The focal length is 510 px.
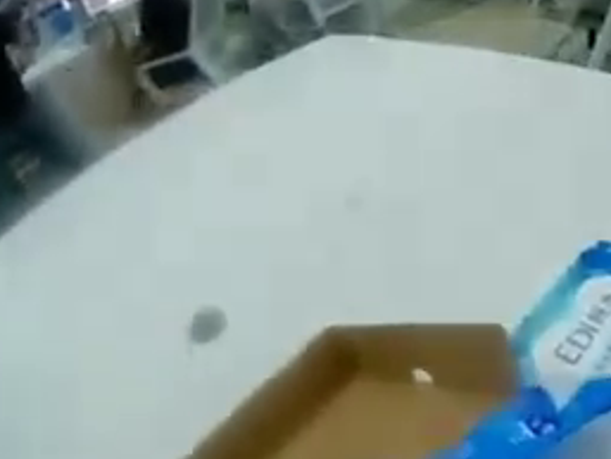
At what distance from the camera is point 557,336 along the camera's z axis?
0.296 metres

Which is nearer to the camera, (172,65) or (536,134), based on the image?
(536,134)

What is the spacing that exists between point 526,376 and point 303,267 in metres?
0.250

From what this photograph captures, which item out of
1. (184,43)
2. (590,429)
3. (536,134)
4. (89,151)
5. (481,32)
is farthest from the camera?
(481,32)

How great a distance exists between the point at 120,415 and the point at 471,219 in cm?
37.5

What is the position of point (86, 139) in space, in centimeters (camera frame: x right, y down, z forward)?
(-128.6, -54.0, 269.1)

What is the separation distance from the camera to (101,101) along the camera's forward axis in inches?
104.99

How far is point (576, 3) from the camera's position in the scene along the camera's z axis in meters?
2.071

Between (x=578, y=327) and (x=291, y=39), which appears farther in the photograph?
(x=291, y=39)

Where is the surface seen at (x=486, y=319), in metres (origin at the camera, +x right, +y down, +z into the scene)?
(0.140, 0.070, 0.368)

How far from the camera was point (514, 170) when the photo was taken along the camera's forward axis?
51.8 cm

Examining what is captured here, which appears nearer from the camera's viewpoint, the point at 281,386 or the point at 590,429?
the point at 590,429

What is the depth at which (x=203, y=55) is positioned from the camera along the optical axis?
2427 millimetres

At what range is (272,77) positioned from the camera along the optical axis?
3.231 ft

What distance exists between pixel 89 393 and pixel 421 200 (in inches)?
15.23

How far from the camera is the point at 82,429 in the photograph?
1.320 ft

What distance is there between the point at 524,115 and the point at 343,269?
1.153 feet

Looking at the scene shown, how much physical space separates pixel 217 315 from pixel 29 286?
354mm

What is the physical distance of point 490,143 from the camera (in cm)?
57.3

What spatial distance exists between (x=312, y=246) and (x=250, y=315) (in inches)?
3.86

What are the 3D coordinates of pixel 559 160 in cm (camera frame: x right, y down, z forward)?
(28.2, -8.5, 51.3)

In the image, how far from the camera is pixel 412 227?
485 mm

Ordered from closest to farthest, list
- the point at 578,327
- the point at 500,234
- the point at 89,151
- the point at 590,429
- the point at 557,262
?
the point at 590,429
the point at 578,327
the point at 557,262
the point at 500,234
the point at 89,151
